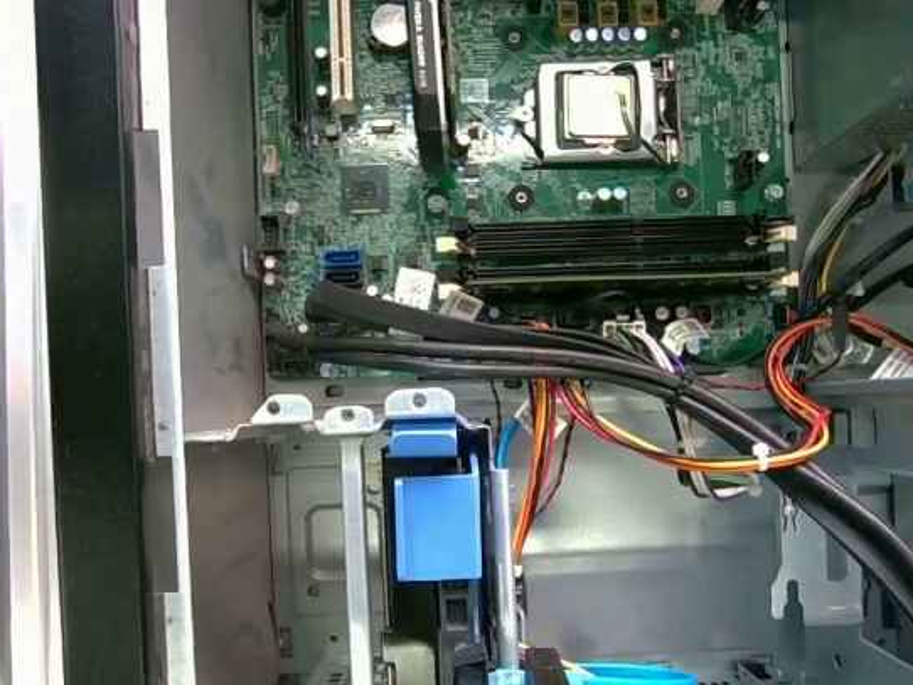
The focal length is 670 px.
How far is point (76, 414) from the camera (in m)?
0.148
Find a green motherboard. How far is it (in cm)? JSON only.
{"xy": [346, 184], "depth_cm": 30.6}
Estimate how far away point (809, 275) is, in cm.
30.2
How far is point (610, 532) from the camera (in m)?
0.325
